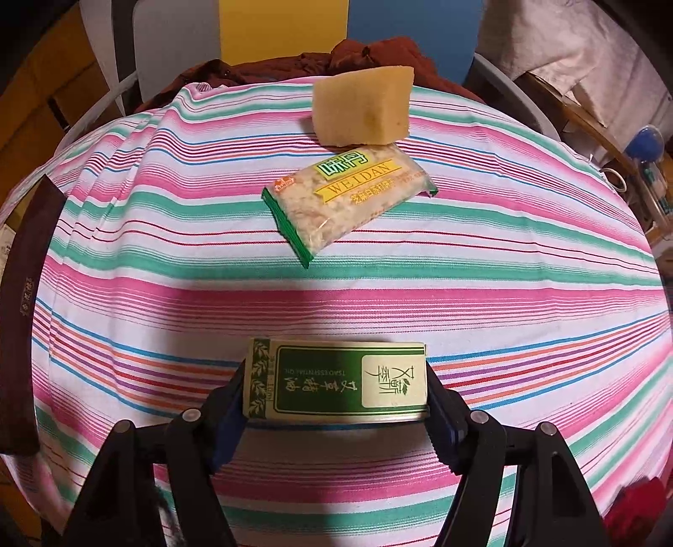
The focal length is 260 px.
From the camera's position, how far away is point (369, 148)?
0.150 metres

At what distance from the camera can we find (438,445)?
7.7 cm

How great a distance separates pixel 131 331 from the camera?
11.2 cm

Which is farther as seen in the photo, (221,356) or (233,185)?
(233,185)

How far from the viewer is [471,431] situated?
0.224 feet

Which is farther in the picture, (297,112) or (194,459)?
(297,112)

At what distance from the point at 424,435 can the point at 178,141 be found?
28.5cm

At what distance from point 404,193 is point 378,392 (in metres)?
0.117

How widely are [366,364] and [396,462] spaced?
5.9cm

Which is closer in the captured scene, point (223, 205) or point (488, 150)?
point (223, 205)

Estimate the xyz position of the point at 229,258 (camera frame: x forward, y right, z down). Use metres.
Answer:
(0.139, -0.060, -0.020)

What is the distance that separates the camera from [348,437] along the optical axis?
107 mm

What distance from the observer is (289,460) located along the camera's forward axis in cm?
10.2

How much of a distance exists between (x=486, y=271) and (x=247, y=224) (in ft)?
0.494

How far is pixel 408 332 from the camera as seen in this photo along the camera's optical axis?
12.7 cm

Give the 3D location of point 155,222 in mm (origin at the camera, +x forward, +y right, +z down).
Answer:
(135, -118, -47)

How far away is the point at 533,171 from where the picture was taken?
186mm
